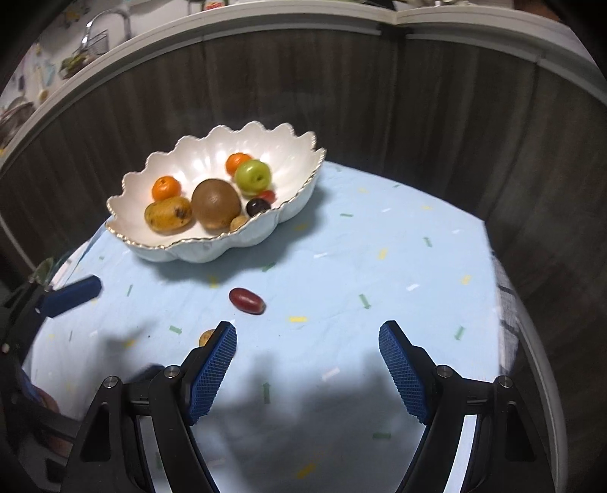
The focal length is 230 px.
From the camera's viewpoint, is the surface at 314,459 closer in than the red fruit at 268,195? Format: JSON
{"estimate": true}
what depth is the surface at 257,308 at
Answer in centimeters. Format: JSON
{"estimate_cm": 18.9}
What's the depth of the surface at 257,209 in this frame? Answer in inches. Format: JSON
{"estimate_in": 9.7}
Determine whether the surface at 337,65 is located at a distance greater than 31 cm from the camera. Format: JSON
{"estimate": true}
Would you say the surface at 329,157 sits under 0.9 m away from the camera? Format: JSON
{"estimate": true}
